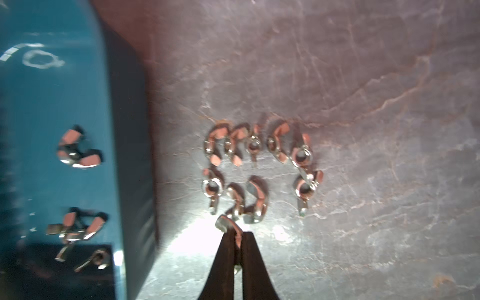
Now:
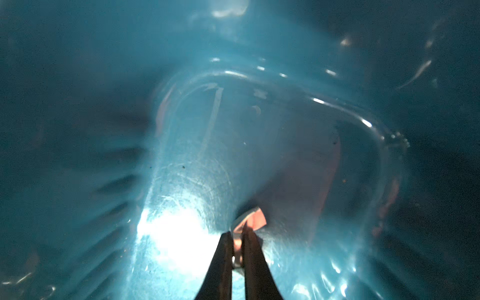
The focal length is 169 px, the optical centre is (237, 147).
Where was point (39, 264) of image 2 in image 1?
out of view
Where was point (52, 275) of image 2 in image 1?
out of view
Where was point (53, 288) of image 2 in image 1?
out of view
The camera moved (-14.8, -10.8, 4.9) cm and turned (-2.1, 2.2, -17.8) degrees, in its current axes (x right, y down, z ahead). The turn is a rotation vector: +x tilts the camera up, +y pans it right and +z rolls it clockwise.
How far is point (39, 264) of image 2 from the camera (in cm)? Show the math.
In image 1: out of view, so can't triangulate
Depth: about 6.2 cm
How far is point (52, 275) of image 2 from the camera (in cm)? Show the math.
In image 1: out of view, so can't triangulate
Depth: about 6.8 cm
